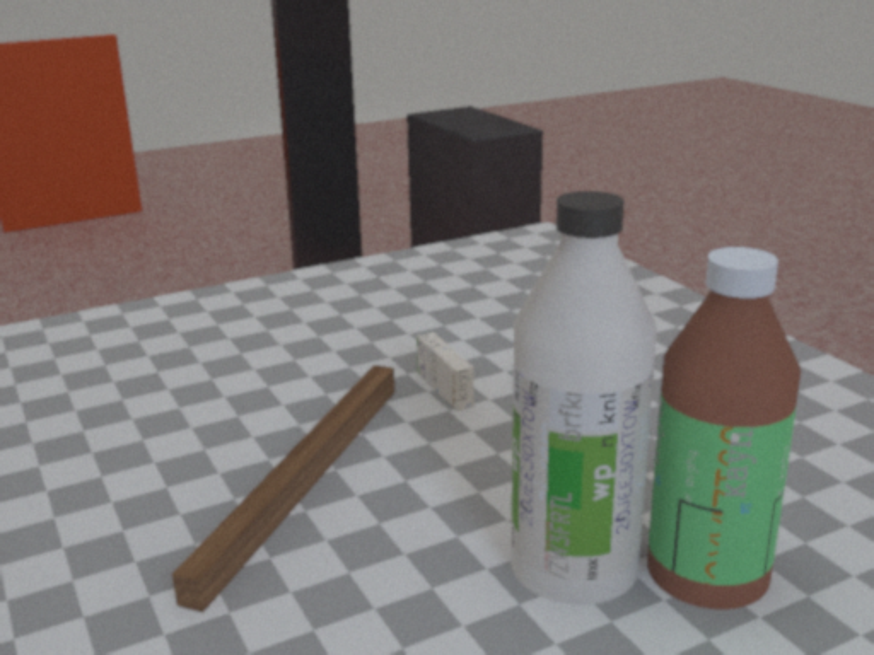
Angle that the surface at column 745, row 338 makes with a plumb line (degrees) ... 28°
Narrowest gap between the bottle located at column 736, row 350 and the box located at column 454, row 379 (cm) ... 18 centimetres
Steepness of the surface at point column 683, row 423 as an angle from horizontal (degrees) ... 90°
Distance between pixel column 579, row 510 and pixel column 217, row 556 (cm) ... 18 centimetres
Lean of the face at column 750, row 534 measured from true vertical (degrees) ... 0°
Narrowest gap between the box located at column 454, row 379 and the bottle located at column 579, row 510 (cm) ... 14 centimetres
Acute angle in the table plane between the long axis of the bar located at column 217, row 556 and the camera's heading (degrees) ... 21°
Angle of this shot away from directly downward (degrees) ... 66°
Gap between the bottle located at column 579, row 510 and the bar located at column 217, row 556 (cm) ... 13 centimetres
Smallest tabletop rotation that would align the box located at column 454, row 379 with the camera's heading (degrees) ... 25°
